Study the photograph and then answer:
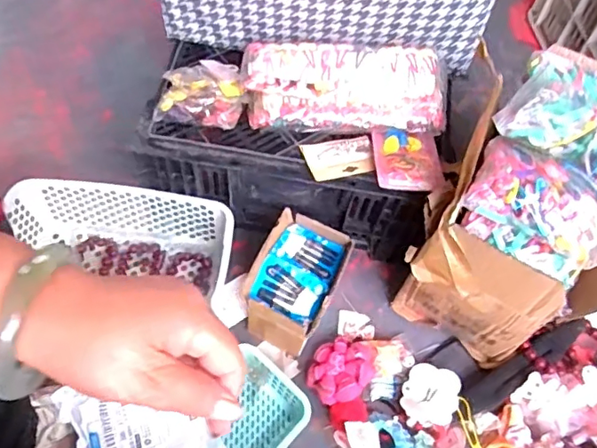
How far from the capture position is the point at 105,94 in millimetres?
961

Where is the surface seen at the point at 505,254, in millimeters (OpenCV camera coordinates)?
(200, 30, 537)

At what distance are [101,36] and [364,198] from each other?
577 mm

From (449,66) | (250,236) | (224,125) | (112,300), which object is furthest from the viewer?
(250,236)

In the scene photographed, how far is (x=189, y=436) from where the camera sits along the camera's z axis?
0.609 metres

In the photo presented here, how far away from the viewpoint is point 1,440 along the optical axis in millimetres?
536

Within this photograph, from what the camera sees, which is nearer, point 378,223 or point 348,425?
point 348,425

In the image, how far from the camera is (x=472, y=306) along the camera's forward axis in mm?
617

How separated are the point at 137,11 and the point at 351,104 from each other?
0.570 meters

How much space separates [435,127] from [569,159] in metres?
0.172

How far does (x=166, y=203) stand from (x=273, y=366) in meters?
0.259

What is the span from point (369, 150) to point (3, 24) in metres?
0.760

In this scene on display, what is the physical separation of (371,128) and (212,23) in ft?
0.782

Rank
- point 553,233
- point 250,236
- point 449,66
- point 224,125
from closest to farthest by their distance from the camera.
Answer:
point 553,233 < point 224,125 < point 449,66 < point 250,236

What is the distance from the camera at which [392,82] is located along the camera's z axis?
0.633m

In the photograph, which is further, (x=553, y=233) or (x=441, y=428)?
(x=441, y=428)

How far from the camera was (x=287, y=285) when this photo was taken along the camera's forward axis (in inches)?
26.30

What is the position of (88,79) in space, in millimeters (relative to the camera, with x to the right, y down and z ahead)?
(-363, -249, 959)

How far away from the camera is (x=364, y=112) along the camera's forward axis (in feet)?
2.088

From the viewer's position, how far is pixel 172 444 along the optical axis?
0.600 meters

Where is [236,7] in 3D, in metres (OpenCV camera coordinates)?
(-0.073, -0.255, 0.654)

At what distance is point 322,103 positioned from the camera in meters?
0.629

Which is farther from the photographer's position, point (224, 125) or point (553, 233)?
point (224, 125)
